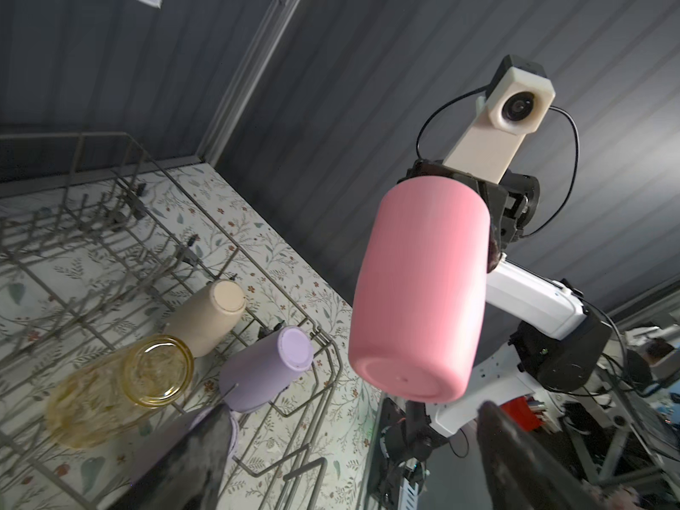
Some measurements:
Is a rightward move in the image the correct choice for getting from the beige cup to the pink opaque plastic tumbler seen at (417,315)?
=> yes
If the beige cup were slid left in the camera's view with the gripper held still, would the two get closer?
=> no
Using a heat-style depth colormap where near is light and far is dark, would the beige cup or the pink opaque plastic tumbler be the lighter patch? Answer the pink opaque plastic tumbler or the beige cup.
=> the pink opaque plastic tumbler
